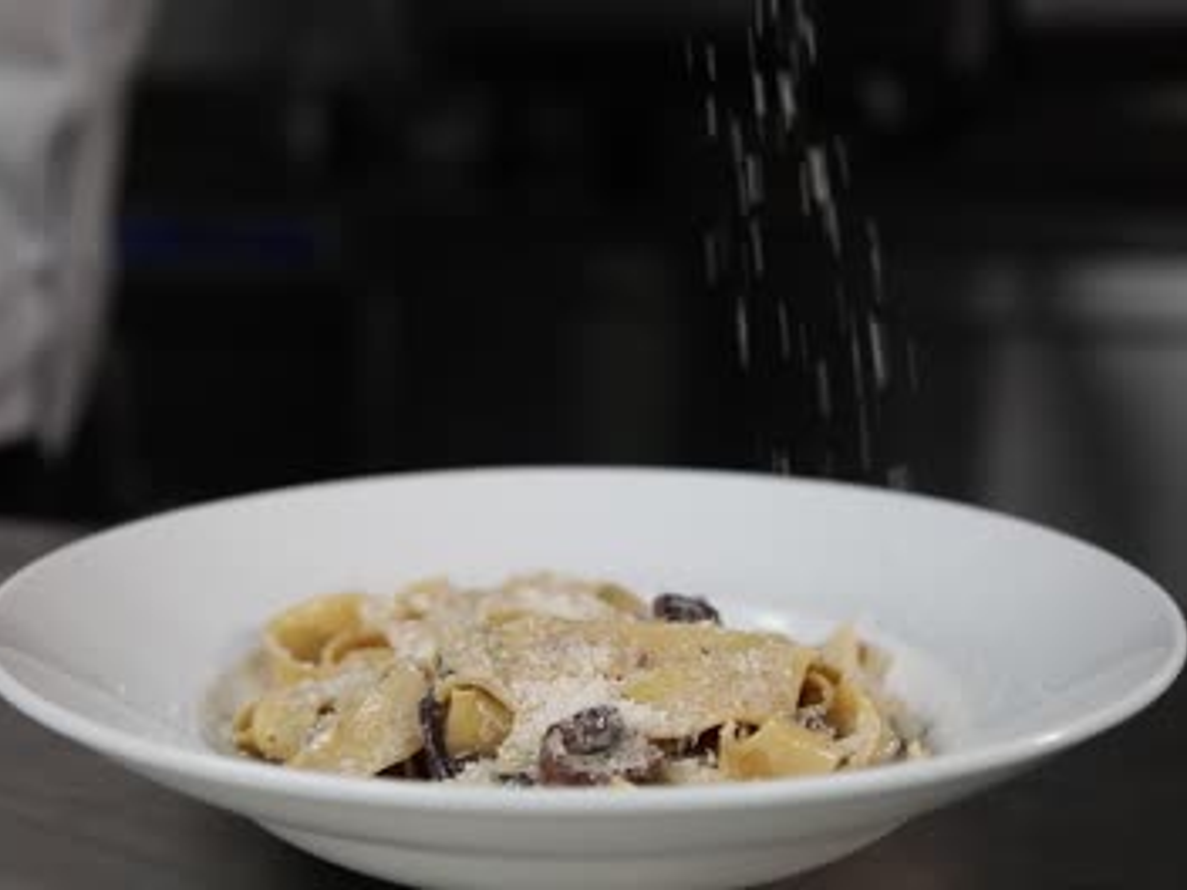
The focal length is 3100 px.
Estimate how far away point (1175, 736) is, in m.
0.802
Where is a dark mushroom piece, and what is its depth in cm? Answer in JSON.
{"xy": [595, 750], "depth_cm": 66.6}
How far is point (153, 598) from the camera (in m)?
0.770
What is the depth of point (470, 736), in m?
0.695
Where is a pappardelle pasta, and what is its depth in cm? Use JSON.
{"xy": [564, 689], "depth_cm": 69.5}
